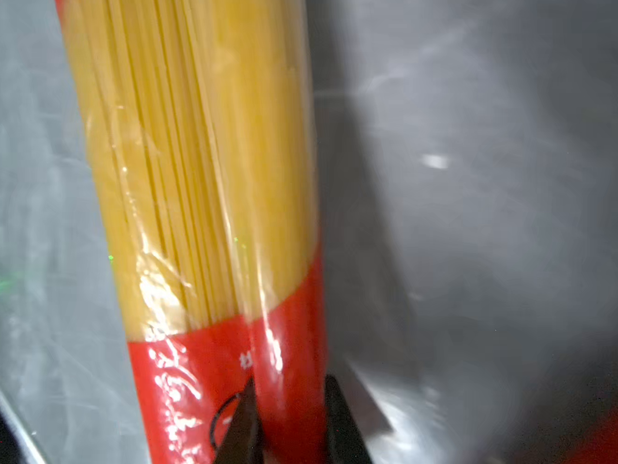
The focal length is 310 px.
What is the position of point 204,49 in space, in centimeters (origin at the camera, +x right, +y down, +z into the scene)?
(-2.5, -4.1, 7.0)

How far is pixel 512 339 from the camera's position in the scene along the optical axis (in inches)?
3.87

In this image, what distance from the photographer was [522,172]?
9.2 centimetres

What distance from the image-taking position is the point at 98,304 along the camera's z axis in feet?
0.43

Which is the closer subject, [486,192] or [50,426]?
[486,192]

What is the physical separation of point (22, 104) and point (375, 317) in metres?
0.17

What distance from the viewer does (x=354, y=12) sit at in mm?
93

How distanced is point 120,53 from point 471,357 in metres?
0.13

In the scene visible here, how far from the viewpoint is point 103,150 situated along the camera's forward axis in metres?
0.08

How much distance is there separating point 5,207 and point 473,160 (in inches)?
7.67

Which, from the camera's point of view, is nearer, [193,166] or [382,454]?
[193,166]

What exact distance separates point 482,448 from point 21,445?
21.2 centimetres

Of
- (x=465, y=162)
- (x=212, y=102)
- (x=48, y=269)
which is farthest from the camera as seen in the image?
(x=48, y=269)

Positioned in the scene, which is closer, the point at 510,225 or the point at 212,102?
the point at 212,102

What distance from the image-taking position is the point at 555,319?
0.10 metres

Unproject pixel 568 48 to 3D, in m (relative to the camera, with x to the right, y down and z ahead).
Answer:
(0.067, -0.045, 0.085)

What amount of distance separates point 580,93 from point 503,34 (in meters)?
0.03

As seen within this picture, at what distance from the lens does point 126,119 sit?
0.08 metres

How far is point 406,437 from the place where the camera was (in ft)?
0.36

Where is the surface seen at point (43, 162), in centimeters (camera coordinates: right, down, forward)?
(-11.7, -2.9, 12.6)

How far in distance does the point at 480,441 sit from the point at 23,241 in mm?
196

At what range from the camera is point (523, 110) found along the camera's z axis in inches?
3.52

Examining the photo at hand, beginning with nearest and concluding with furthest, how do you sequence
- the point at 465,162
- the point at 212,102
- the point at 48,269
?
the point at 212,102 → the point at 465,162 → the point at 48,269
